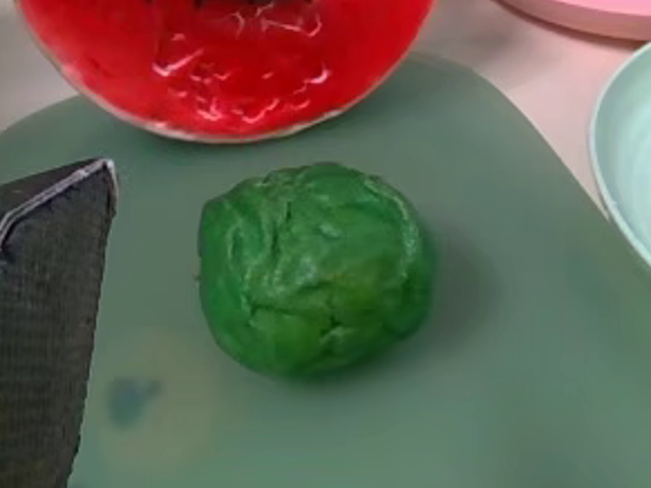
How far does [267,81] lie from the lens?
30.7cm

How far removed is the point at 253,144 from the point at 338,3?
5.9 cm

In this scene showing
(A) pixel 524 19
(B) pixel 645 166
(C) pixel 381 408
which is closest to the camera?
(C) pixel 381 408

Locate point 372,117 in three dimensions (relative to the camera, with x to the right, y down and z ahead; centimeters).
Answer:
(1.8, -4.7, 32.4)

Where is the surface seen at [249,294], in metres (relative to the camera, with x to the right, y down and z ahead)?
(-0.018, 0.012, 0.216)

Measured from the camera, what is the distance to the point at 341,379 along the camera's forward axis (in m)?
0.238

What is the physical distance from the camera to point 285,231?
0.220m

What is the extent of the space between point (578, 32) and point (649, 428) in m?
0.198

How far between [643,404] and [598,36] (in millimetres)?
190

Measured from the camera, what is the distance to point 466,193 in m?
0.290

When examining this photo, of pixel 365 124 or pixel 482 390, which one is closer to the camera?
pixel 482 390

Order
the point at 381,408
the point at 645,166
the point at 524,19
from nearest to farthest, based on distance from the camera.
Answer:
the point at 381,408, the point at 645,166, the point at 524,19

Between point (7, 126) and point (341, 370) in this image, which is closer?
point (341, 370)

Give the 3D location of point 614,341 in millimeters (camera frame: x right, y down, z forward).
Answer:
(79, 26, 244)

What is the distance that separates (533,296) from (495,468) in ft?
0.190

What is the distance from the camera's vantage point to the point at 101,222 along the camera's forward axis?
0.097 m

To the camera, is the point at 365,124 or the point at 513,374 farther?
the point at 365,124

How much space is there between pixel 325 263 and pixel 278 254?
1.2 cm

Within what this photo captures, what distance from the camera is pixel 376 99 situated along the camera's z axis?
33.2 centimetres

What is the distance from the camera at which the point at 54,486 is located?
0.084 meters

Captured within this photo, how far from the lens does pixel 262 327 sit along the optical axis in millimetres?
218

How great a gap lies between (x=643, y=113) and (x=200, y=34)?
6.32 inches

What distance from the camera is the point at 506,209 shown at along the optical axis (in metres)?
0.283
